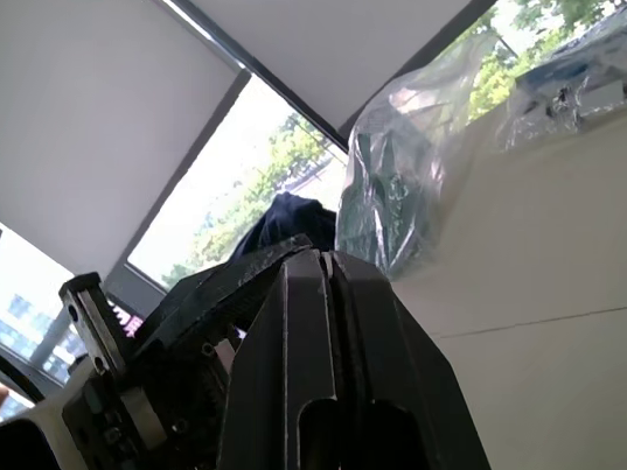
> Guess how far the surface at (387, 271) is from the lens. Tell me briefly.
Looks like 51.8 centimetres.
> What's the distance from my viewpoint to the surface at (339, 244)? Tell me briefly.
About 60.4 centimetres from the camera.
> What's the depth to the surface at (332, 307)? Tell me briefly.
Roughly 7.6 centimetres.
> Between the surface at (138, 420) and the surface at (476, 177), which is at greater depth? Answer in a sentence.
The surface at (476, 177) is farther.
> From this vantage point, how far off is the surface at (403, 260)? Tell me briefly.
Close to 51.7 centimetres.
